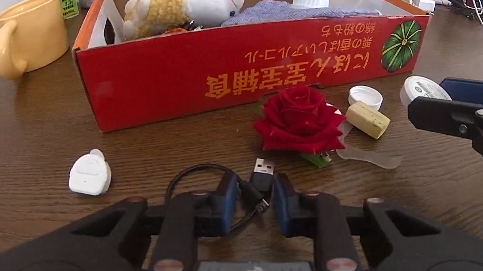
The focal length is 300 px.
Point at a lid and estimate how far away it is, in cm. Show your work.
Pixel: (311, 1)
Opposite edges: (292, 1), (329, 2)
Apparent size = √((329 − 292)² + (2 − 1)²) = 37 px
Real size ≈ 3.7 cm
Depth = focal length × real size / apparent size = 300 × 3.7 / 37 = 30.0 cm
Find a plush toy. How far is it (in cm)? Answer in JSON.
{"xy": [183, 2], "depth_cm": 26.9}
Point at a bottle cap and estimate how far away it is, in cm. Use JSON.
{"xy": [366, 97], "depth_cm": 24.0}
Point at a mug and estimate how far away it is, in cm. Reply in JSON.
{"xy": [30, 36], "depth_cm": 26.6}
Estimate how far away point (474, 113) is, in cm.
12.0
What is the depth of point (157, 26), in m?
0.279
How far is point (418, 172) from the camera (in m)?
0.182
